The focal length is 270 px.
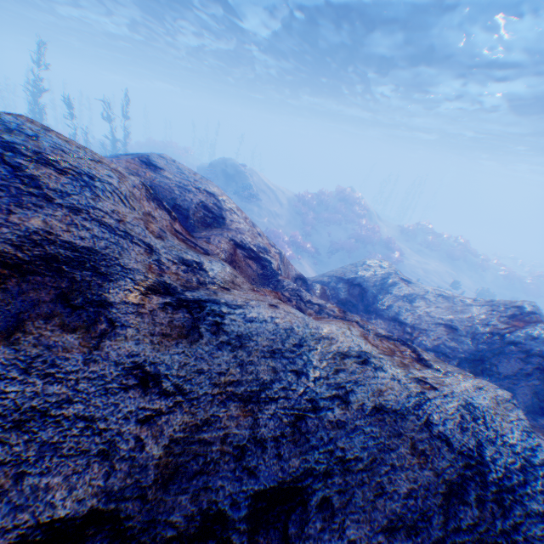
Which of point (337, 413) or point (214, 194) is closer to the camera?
point (337, 413)

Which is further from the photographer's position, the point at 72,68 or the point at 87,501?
the point at 72,68

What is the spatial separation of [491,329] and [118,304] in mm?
6382

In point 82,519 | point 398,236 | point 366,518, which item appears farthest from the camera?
point 398,236

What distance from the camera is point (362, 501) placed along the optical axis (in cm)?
181

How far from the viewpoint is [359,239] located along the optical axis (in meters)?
20.4

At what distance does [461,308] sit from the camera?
6.86m

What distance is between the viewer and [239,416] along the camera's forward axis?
1944 mm

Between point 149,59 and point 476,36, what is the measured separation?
34047mm

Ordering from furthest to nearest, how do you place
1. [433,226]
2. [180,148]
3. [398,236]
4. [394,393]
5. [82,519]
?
[433,226], [180,148], [398,236], [394,393], [82,519]

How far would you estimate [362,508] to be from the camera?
1787mm

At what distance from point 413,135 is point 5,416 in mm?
48488

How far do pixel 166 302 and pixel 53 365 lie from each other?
2.64 feet

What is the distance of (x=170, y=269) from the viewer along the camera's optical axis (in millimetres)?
2533

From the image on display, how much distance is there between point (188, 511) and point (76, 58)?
62.6 meters

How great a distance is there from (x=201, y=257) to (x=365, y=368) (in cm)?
197

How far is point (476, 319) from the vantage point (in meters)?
5.86

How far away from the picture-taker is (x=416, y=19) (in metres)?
12.3

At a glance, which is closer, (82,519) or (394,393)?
(82,519)

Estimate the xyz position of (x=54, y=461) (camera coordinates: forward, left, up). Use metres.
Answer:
(1.41, 1.12, -0.98)

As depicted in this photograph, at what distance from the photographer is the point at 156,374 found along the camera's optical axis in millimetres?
1878

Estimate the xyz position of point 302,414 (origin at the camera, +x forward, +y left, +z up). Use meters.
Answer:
(2.06, -0.23, -1.08)

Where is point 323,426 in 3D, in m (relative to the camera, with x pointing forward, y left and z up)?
(2.04, -0.39, -1.16)
